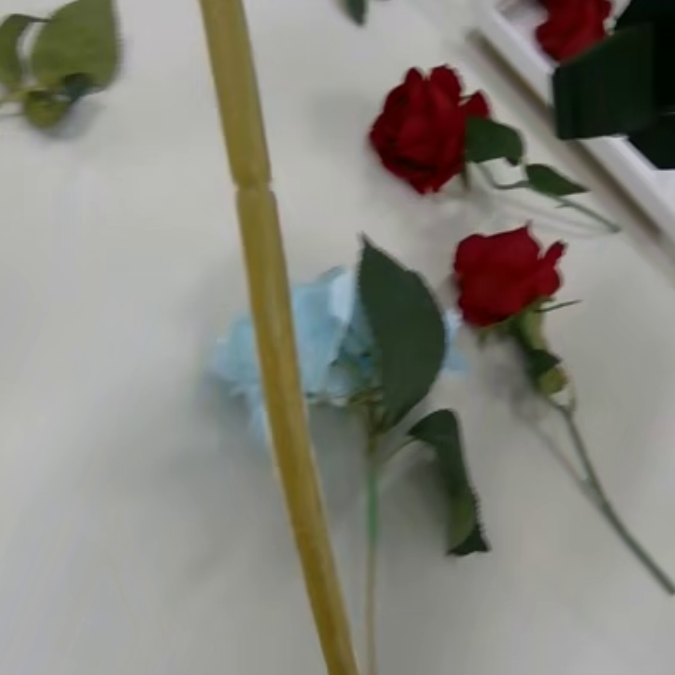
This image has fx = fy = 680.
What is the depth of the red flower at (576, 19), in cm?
68.8
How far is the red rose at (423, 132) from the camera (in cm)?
50.1
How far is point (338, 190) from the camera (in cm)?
48.0
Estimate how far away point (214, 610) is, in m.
0.320
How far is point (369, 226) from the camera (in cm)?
48.4
